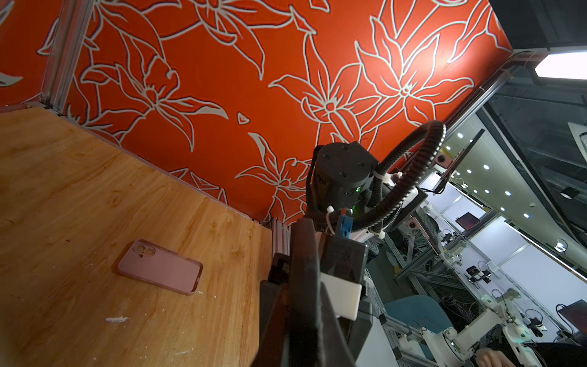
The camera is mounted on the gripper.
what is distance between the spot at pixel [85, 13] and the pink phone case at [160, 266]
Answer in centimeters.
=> 60.2 centimeters
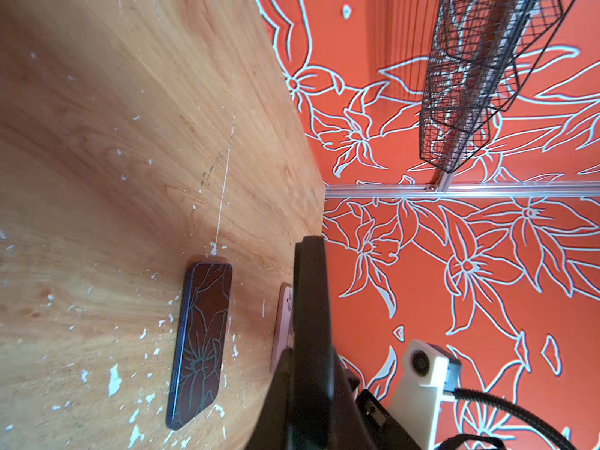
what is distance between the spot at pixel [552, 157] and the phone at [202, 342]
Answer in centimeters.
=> 91.1 centimeters
